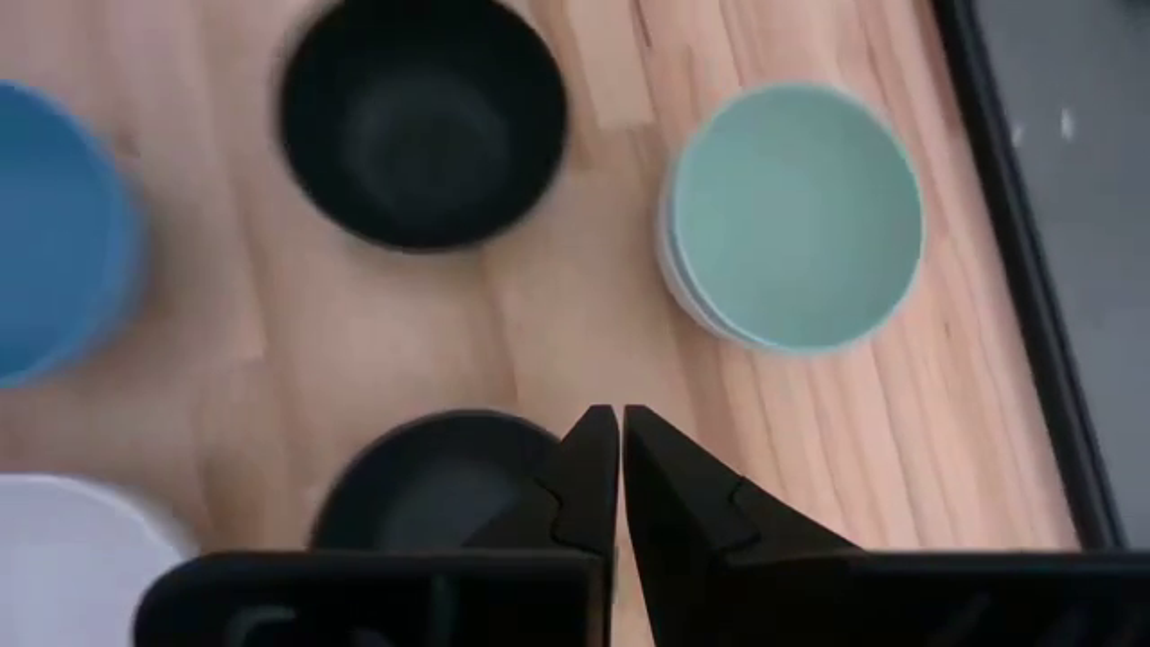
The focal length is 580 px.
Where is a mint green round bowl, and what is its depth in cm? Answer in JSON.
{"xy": [789, 214], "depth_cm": 38.0}
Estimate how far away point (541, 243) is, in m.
0.39
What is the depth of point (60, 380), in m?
0.32
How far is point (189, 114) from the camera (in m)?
0.35
